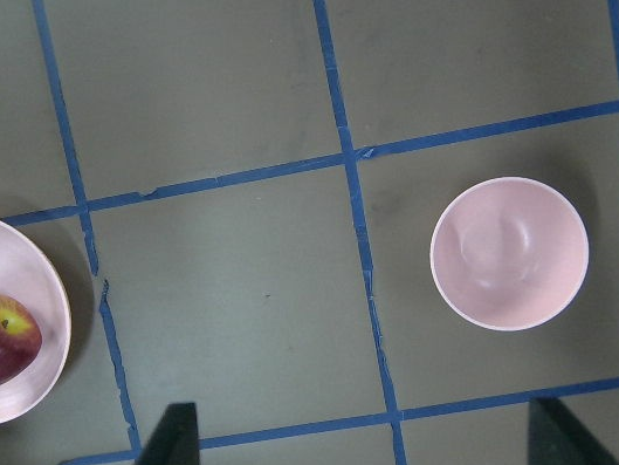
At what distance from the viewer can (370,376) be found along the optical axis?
1.586 ft

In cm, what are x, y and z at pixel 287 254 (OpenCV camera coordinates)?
(-1.9, 1.9, 47.3)

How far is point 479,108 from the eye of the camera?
44.3 cm

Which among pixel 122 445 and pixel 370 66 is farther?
pixel 122 445

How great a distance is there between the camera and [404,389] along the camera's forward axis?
19.01 inches

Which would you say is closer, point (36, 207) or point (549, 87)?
point (549, 87)

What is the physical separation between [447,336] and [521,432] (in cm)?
10.9

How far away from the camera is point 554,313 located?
40.9 cm

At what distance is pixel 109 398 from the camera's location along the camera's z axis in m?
0.505

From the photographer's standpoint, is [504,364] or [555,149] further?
[504,364]

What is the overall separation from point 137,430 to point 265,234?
0.719 ft

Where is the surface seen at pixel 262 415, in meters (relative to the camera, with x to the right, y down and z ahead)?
(-0.042, 0.165, 0.496)

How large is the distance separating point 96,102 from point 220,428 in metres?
0.309

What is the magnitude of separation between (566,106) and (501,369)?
23.0 cm

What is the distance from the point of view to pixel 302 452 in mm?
499

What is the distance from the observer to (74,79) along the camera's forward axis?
0.466m

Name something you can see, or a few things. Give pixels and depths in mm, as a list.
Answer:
- bowl [508, 253]: 453 mm

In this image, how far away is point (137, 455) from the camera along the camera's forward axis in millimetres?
511
